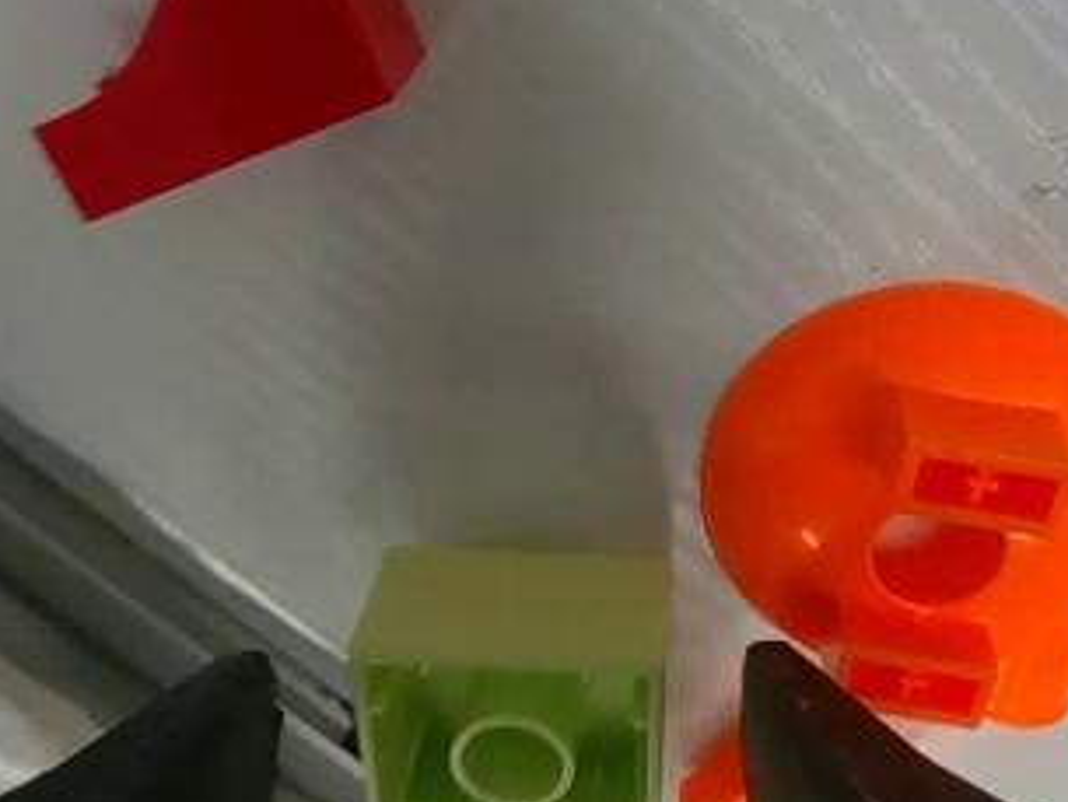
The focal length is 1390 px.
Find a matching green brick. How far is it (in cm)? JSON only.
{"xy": [505, 663], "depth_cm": 13.8}
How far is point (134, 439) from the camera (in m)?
0.156
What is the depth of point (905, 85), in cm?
12.4
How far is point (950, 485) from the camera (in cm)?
12.8
